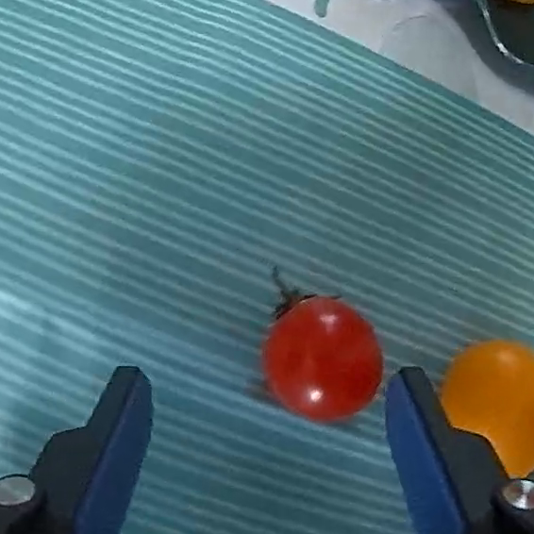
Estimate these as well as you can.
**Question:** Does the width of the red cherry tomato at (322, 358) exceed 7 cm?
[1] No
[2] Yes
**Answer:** 1

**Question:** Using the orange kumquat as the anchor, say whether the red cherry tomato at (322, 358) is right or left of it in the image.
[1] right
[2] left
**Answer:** 2

